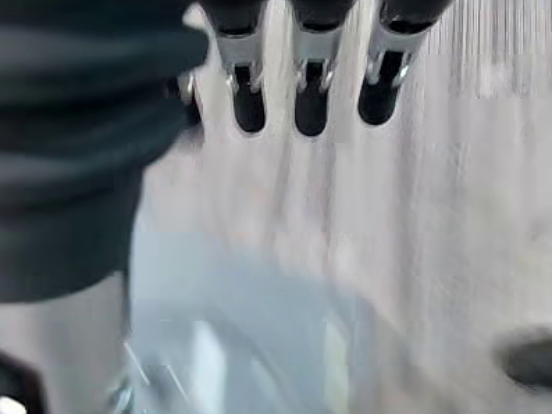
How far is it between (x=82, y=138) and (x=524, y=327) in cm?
62.1

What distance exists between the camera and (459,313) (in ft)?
1.897

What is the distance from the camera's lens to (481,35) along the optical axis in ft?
2.281

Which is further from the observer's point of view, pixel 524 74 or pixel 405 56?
pixel 524 74

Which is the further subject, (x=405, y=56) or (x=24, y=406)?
(x=405, y=56)

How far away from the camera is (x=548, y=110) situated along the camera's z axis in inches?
24.83

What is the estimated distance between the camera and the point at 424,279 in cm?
60.4

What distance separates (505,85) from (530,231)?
222mm

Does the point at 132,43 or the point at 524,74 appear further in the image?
the point at 524,74

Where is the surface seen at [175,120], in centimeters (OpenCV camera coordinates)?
(-1.6, -1.3, 6.9)

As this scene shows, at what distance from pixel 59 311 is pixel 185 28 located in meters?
0.050

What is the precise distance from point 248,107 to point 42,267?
149 mm

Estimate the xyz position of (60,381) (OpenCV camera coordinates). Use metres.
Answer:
(-0.046, 0.037, 0.092)

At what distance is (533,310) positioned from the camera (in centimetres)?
55.6

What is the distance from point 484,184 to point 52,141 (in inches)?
25.87

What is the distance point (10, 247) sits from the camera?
6.1 centimetres

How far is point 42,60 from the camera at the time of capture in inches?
1.87

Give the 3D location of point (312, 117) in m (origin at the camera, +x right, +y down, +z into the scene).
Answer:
(0.017, -0.041, 0.207)

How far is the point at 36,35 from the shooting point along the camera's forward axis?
0.154 feet

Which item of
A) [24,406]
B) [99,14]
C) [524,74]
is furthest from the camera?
[524,74]

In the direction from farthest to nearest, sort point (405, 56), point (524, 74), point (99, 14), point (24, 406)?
point (524, 74) → point (405, 56) → point (24, 406) → point (99, 14)

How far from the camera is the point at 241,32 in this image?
156 millimetres

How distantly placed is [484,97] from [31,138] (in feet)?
2.351
